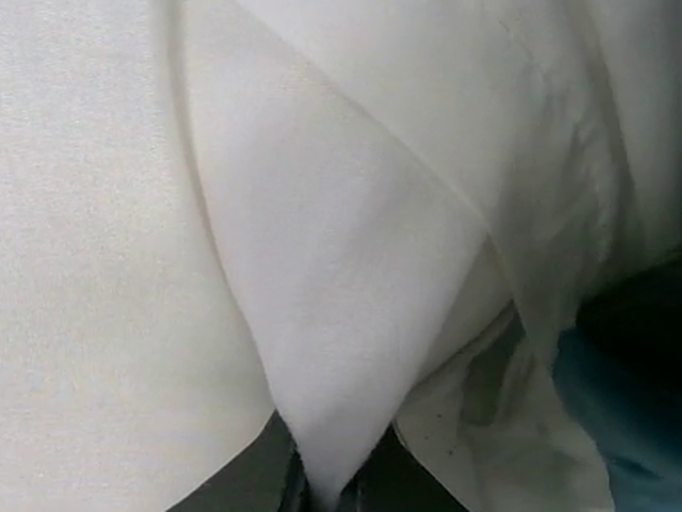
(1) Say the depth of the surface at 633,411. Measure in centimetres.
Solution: Roughly 16.1cm
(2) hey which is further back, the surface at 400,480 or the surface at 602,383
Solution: The surface at 602,383
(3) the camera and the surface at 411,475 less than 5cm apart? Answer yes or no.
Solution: No
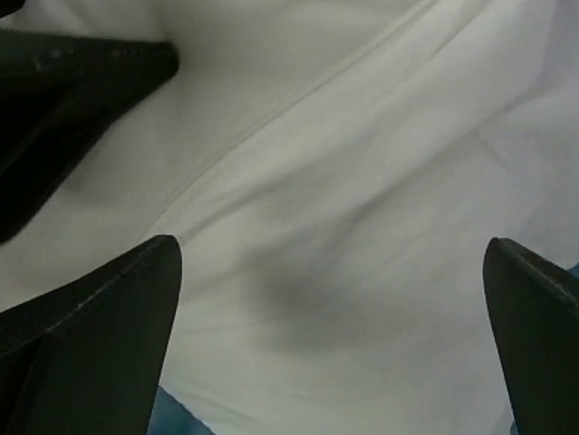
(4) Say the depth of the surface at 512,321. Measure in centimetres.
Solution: Roughly 12.1cm
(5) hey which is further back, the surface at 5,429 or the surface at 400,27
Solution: The surface at 400,27
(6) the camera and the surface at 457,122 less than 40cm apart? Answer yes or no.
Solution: Yes
